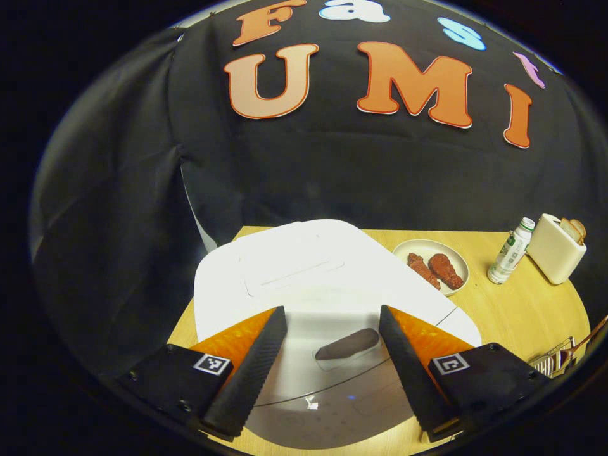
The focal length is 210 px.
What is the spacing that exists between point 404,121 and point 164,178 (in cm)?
79.6

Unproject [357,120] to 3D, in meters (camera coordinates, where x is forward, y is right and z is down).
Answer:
(0.458, 0.133, -0.331)

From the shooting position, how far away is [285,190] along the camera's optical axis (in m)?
0.66

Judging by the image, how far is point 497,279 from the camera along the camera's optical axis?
312mm

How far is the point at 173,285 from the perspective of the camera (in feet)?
2.17

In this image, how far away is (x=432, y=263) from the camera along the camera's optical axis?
1.328 ft

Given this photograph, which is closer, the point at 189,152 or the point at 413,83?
the point at 413,83

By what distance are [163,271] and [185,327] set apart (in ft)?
1.30

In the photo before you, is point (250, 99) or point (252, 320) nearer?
point (252, 320)

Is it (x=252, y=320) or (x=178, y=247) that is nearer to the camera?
(x=252, y=320)

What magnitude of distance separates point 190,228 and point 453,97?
105.4 centimetres

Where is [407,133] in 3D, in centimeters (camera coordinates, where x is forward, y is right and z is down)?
(43.2, 26.5, -28.8)

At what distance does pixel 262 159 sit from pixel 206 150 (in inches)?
9.40

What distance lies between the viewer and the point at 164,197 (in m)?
0.60

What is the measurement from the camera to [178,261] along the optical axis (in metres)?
0.70

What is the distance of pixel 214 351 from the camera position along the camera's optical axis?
8.3cm

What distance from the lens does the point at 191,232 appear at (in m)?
0.77
